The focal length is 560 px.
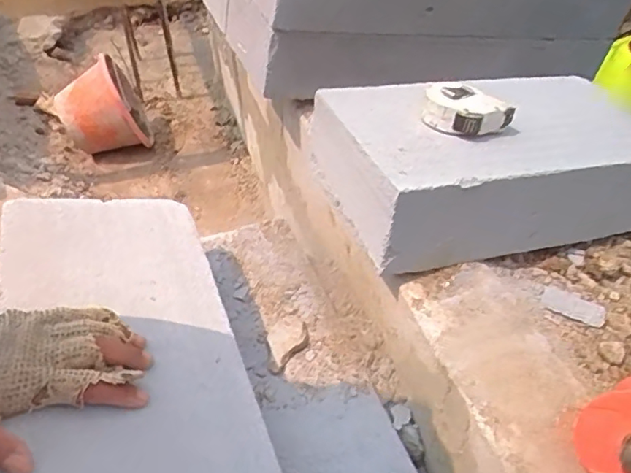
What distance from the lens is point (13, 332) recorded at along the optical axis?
419 millimetres

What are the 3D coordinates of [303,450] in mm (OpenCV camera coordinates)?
(-12, 205, 543)

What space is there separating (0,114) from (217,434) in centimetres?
146.9

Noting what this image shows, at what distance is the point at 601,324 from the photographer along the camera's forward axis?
56.3 centimetres

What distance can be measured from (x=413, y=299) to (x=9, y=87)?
1656 mm

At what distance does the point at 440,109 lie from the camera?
57.6 centimetres

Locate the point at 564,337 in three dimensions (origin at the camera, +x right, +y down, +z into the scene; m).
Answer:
(0.239, 0.097, 0.540)

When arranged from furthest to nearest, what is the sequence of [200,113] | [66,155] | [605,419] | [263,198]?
1. [200,113]
2. [66,155]
3. [263,198]
4. [605,419]

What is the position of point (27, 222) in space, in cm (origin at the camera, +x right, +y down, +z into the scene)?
(-29.4, -1.5, 57.6)

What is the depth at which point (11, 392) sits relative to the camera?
0.386 metres

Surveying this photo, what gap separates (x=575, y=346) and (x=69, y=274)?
481mm

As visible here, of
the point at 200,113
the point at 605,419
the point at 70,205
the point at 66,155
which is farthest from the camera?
the point at 200,113

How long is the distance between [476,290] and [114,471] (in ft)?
1.157

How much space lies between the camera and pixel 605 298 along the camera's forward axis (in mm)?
593

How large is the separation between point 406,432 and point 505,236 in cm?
22.4

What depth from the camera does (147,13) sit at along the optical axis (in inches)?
89.23

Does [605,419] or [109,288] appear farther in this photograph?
[109,288]

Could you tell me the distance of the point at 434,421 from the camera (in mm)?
535

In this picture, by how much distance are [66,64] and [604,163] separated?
1.850 m

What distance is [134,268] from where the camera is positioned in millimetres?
557

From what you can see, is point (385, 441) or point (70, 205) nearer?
point (385, 441)

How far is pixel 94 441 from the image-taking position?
15.83 inches

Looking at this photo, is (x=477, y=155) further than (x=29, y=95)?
No
